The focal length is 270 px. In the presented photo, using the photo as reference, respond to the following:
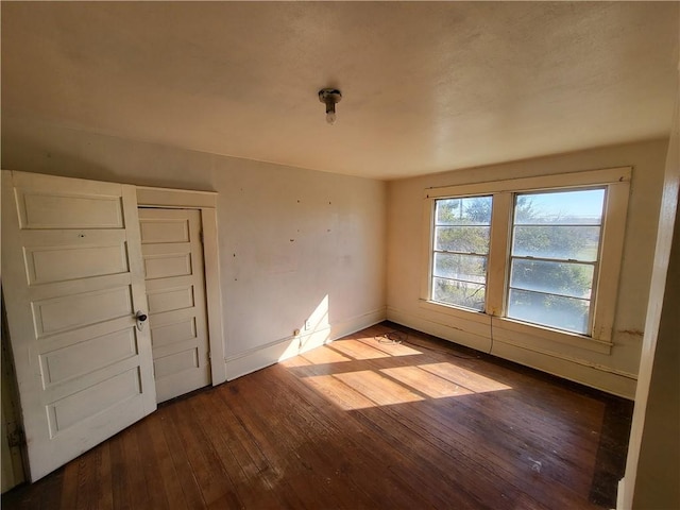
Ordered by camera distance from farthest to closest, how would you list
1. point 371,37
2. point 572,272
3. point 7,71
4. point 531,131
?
1. point 572,272
2. point 531,131
3. point 7,71
4. point 371,37

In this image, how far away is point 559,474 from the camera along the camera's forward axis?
6.05 ft

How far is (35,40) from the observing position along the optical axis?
107 centimetres

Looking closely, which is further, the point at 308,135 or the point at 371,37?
the point at 308,135

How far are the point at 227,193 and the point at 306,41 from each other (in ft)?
6.79

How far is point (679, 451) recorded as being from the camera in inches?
30.8

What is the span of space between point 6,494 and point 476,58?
12.1 ft

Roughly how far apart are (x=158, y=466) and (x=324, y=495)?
1.21 metres

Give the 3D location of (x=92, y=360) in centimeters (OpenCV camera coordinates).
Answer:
(-189, 81, 205)

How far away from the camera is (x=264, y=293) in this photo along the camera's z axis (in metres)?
3.21

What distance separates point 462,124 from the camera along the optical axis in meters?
2.00

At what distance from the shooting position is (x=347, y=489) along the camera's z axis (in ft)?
5.72

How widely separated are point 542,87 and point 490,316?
2779mm

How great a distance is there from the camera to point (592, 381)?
2.79 metres

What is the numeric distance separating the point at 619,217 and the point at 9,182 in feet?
15.6

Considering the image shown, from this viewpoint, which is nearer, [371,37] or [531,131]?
[371,37]

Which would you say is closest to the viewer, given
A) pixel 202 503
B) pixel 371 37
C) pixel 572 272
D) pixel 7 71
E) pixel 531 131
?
pixel 371 37

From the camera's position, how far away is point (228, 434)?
221 cm

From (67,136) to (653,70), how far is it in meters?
3.63

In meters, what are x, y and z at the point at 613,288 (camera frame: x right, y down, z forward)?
(2.67, 0.33, 2.62)

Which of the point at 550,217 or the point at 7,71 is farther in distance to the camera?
the point at 550,217

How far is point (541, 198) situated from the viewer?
3039mm

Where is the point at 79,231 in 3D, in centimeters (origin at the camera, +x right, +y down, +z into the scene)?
(-189, -17, 195)
